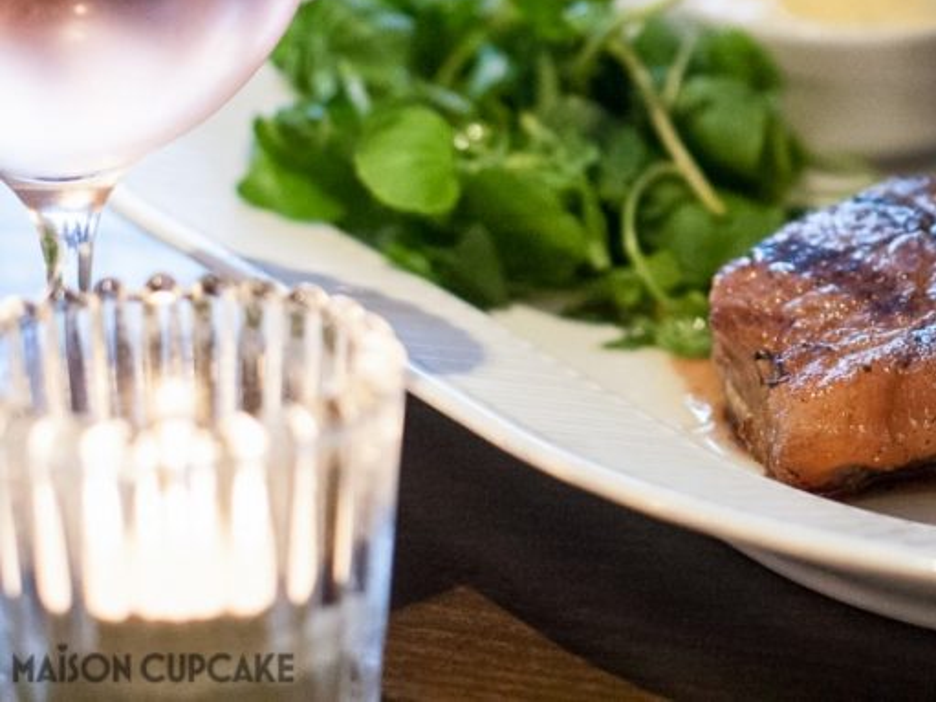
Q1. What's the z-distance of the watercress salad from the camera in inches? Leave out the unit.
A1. 29.1

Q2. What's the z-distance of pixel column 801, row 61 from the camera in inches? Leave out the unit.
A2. 30.8

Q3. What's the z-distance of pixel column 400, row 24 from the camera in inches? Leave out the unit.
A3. 29.7

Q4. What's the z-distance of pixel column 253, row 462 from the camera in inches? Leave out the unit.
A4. 20.5

